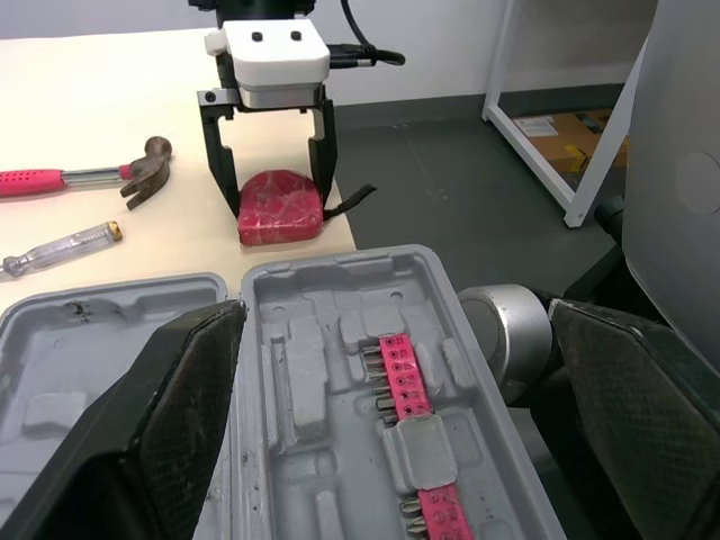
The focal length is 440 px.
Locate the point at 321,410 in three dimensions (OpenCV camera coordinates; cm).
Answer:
(-1.9, 6.5, 21.0)

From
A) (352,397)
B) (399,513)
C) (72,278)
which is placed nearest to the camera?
(399,513)

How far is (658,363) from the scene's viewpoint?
0.221 feet

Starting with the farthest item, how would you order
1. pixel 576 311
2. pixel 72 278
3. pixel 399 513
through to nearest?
pixel 72 278, pixel 399 513, pixel 576 311

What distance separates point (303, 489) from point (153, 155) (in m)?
0.29

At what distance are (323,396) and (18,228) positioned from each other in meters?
0.27

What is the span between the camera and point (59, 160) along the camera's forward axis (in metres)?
0.38

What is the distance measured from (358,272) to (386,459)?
110 mm

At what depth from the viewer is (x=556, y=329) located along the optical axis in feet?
0.33

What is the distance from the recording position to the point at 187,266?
29.4 cm

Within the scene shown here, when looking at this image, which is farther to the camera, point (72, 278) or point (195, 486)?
point (72, 278)

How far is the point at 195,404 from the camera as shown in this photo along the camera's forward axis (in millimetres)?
71

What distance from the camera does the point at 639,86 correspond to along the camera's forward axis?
0.17 m

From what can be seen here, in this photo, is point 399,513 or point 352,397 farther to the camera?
point 352,397

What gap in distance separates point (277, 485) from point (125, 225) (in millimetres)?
224

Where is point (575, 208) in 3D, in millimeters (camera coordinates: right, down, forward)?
(669, -201, 1389)

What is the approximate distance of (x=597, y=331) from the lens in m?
0.08

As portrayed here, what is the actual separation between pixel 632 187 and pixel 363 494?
0.18 m

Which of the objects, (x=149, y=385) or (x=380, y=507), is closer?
(x=149, y=385)

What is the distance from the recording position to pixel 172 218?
32.5cm

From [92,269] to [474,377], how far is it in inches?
9.84

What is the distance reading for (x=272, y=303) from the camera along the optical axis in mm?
259

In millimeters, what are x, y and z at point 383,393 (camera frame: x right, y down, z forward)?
(11, 61, 225)
